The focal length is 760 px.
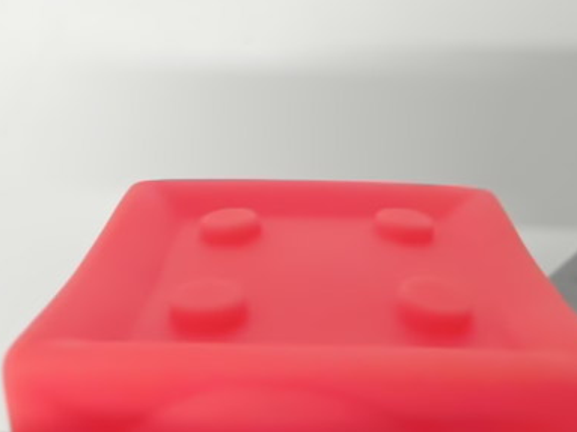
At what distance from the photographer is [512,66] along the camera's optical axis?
0.758 ft

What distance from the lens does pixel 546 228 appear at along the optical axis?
0.247 meters

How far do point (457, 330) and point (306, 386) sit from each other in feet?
0.053

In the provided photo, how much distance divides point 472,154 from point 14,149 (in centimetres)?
14.5

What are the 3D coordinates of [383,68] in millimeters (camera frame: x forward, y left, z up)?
(233, -29, 46)

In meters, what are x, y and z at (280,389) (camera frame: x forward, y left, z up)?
(0.068, 0.001, -0.015)

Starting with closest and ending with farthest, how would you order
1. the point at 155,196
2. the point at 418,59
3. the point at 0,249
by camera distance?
the point at 155,196, the point at 418,59, the point at 0,249

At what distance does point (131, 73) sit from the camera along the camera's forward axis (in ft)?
0.776

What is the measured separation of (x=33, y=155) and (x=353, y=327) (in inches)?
7.70

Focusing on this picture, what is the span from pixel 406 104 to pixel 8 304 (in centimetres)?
14.8

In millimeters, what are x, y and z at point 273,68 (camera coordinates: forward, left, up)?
(234, 5, 46)

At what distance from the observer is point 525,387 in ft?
0.226

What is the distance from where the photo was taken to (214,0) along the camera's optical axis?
0.228 meters

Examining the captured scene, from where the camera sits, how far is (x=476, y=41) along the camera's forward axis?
0.751 feet

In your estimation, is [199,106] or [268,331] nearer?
[268,331]

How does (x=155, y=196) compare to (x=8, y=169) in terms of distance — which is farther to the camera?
(x=8, y=169)

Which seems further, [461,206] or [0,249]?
[0,249]

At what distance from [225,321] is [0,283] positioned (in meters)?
0.208

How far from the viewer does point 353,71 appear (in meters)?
0.234

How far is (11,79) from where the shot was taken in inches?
9.39

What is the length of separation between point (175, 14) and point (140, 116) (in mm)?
34

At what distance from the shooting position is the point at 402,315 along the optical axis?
75 millimetres

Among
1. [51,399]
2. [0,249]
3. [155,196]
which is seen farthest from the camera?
[0,249]
